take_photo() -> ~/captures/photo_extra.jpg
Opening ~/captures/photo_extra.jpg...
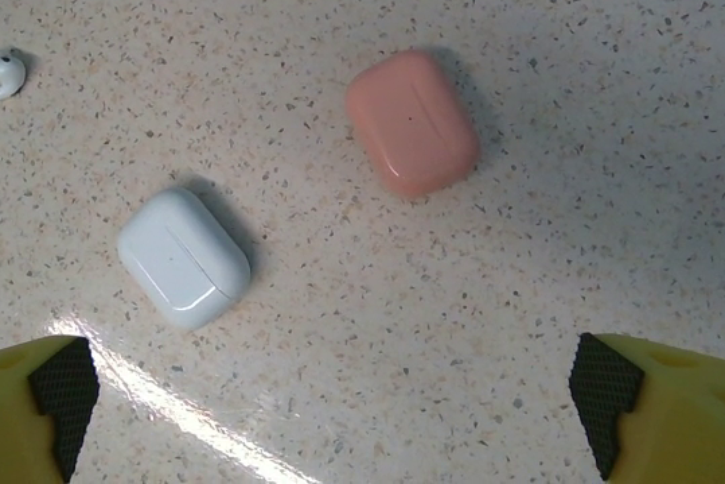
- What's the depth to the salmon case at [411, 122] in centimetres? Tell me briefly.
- Estimated at 21.6 centimetres.
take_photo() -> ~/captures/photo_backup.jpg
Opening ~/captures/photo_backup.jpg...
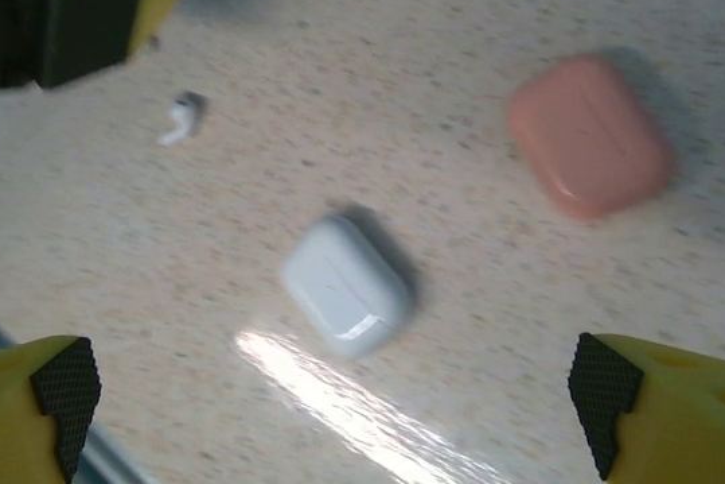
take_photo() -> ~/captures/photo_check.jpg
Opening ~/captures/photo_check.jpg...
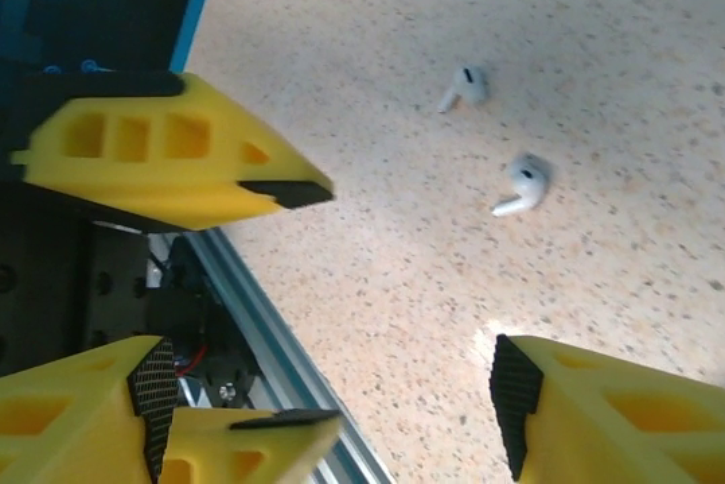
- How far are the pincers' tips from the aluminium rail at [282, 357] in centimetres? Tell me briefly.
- Roughly 32.9 centimetres.
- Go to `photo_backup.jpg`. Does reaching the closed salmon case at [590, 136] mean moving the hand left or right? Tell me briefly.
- From what I can see, right.
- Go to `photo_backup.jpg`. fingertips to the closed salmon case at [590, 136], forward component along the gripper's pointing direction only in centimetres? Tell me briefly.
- 10.6 centimetres or so.
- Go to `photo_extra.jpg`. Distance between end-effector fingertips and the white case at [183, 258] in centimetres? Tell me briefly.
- Estimated at 14.4 centimetres.
